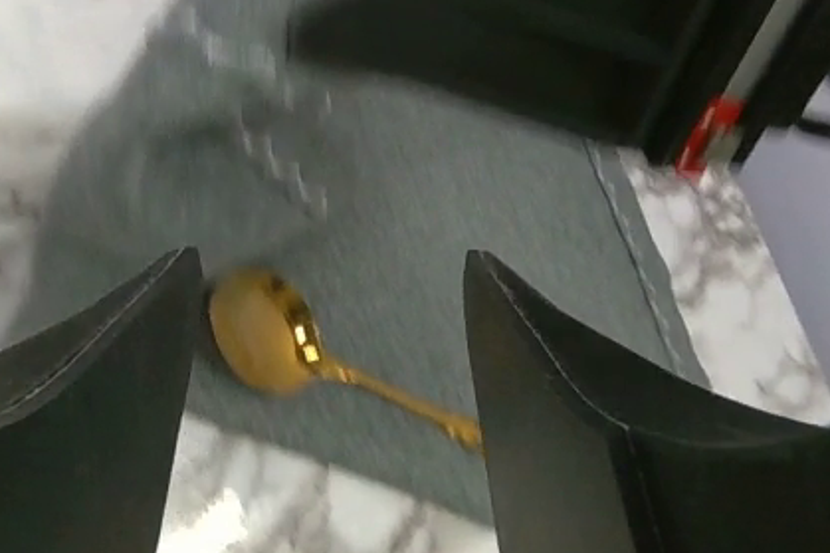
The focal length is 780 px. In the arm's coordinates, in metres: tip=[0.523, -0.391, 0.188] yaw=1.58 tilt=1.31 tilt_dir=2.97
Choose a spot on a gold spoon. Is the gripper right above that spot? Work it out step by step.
Gold spoon: at (260, 316)
Spot straight below the gripper: (95, 364)
Gap right in the image ≈ 0.051 m
Gap up in the image ≈ 0.020 m
Image right, in the arm's axes = (cos(yaw), sin(yaw)) = (cos(1.58), sin(1.58)) = (-0.009, 1.000)
Image up, in the arm's axes = (-sin(yaw), cos(yaw)) = (-1.000, -0.009)
Move = gap right × image right + gap up × image up = 0.051 × (-0.009, 1.000) + 0.020 × (-1.000, -0.009) = (-0.020, 0.051) m
Goal = tip + move = (0.523, -0.391) + (-0.020, 0.051) = (0.503, -0.340) m
Length of the move = √((-0.020)² + 0.051²) = 0.055 m
Lined up (within 0.02 m)? 0.055 ≥ 0.02, so no
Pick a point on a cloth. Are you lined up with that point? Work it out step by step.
Cloth: at (355, 187)
Spot straight below the gripper: (95, 364)
Gap right in the image ≈ 0.107 m
Gap up in the image ≈ 0.088 m
Image right, in the arm's axes = (cos(yaw), sin(yaw)) = (cos(1.58), sin(1.58)) = (-0.009, 1.000)
Image up, in the arm's axes = (-sin(yaw), cos(yaw)) = (-1.000, -0.009)
Move = gap right × image right + gap up × image up = 0.107 × (-0.009, 1.000) + 0.088 × (-1.000, -0.009) = (-0.089, 0.106) m
Goal = tip + move = (0.523, -0.391) + (-0.089, 0.106) = (0.434, -0.285) m
Length of the move = √((-0.089)² + 0.106²) = 0.138 m
Lined up (within 0.02 m)? 0.138 ≥ 0.02, so no
